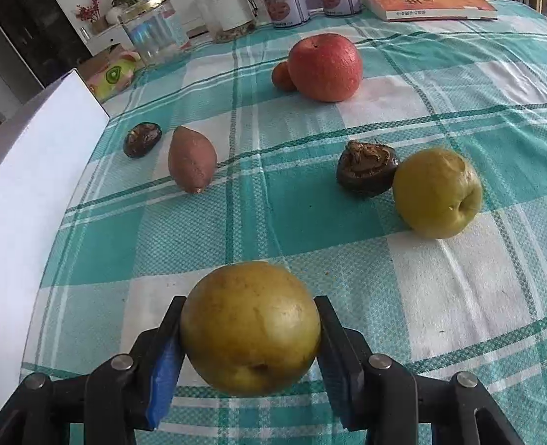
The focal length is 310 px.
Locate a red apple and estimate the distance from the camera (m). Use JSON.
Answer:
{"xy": [325, 68], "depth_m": 0.224}

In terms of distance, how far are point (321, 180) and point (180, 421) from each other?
17.9 cm

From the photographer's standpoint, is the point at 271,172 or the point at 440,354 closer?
the point at 440,354

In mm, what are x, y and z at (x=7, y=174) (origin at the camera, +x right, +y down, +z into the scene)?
(-252, -47, 206)

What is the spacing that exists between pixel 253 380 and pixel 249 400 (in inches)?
2.56

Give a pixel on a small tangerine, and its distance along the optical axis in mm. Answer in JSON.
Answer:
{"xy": [283, 76], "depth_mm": 275}

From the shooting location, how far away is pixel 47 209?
0.257 m

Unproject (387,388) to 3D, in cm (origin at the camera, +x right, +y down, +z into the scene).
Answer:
(3.0, 4.2, 6.7)

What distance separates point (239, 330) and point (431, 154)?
5.12 inches

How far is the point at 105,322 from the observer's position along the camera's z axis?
0.188m

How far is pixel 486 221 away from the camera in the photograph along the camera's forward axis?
157 millimetres

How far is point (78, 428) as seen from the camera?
0.458ft

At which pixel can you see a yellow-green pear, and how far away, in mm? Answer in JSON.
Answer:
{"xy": [250, 333], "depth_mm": 84}

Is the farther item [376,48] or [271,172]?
[376,48]

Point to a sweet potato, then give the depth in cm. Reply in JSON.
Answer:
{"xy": [191, 158], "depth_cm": 21.5}

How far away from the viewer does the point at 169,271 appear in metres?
0.200

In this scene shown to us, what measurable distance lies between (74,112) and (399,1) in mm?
480

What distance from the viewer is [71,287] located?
216mm

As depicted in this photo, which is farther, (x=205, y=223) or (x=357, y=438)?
(x=205, y=223)

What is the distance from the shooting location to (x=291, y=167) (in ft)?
0.734

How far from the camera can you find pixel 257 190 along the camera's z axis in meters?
0.219
